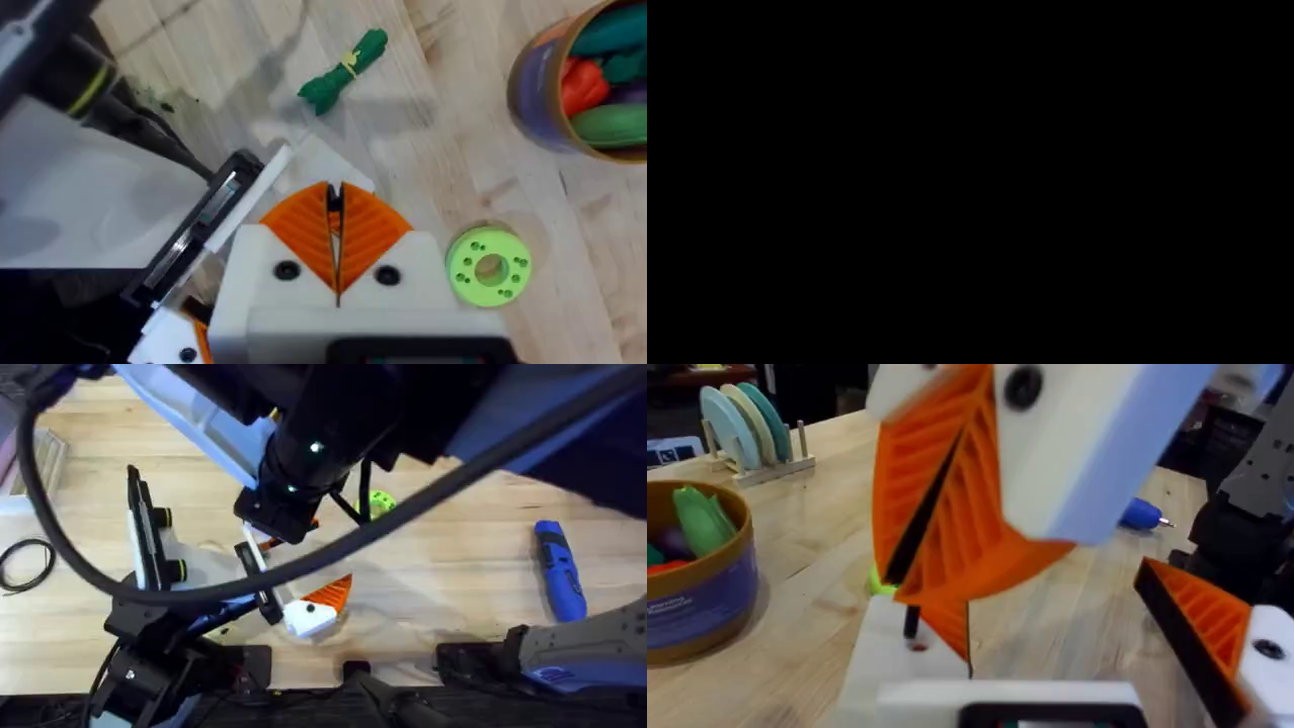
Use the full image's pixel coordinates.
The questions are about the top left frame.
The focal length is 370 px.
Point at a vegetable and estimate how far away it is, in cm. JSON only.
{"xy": [344, 70], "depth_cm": 36.0}
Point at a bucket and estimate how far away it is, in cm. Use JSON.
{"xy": [531, 86], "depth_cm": 33.0}
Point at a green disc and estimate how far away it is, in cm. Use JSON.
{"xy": [488, 265], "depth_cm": 41.6}
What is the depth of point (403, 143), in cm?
39.1
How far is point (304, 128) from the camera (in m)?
0.386
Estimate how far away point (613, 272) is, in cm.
42.2
